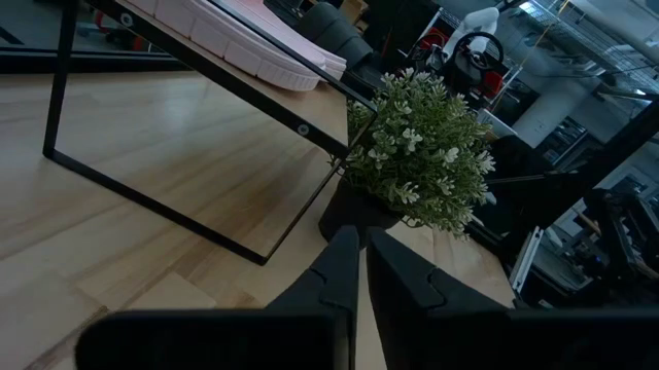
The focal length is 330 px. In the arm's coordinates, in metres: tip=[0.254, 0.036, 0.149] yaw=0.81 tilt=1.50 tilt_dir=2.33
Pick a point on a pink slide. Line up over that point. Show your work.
Pink slide: pixel (196, 19)
Spot straight below the gripper: below the image
Offset right in the image ≈ -0.125 m
Offset up in the image ≈ 0.157 m
Image right, in the arm's axes = (cos(yaw), sin(yaw)) = (cos(0.81), sin(0.81)) = (0.689, 0.724)
Image up, in the arm's axes = (-sin(yaw), cos(yaw)) = (-0.724, 0.689)
Move = offset right × image right + offset up × image up = -0.125 × (0.689, 0.724) + 0.157 × (-0.724, 0.689) = (-0.200, 0.018) m
New position = tip + move = (0.254, 0.036) + (-0.200, 0.018) = (0.054, 0.054) m
Distance to move = √((-0.200)² + 0.018²) = 0.201 m
Lined up to begin with (within 0.02 m)? 0.201 ≥ 0.02, so no
